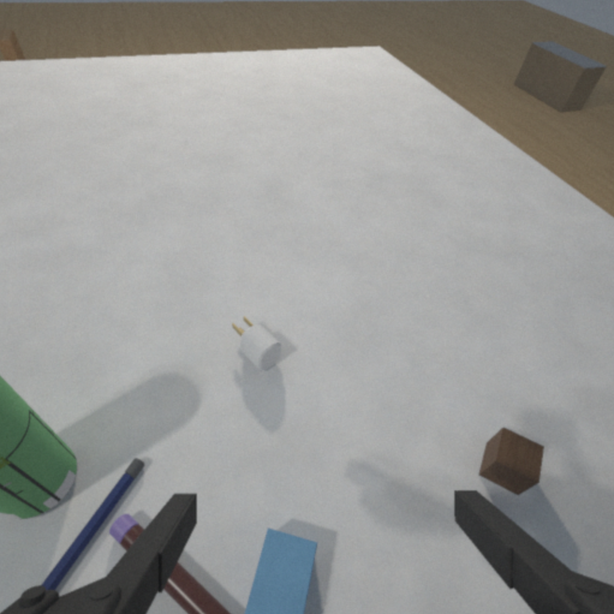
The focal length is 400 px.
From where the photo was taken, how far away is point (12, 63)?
756 mm

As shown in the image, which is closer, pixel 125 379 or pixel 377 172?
pixel 125 379

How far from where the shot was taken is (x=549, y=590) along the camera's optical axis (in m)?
0.092

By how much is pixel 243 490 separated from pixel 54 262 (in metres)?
0.317

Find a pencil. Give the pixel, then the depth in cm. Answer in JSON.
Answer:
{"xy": [93, 525], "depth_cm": 25.1}

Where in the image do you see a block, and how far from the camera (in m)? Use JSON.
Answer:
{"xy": [281, 580], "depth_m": 0.226}

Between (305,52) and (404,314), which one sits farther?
(305,52)

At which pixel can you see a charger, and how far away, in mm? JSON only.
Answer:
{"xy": [258, 345], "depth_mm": 332}

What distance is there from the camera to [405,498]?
289mm

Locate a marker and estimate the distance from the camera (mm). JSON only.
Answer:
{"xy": [189, 594], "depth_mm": 227}

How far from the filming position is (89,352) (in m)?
0.347

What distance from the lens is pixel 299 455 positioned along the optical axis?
11.92 inches

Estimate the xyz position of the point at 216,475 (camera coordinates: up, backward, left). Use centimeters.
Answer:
(-12.4, -28.8, 6.7)

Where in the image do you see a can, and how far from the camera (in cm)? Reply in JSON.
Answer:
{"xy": [9, 446], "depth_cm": 20.5}

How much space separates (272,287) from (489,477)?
0.260m

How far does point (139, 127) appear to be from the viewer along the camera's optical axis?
2.056 ft

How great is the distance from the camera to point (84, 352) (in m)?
0.347

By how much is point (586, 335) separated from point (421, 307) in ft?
0.556

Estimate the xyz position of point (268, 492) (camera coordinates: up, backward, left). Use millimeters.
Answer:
(-134, -283, 28)

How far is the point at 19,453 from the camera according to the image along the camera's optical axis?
0.703ft

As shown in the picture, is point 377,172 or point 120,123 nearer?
point 377,172

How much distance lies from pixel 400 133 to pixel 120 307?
0.542m
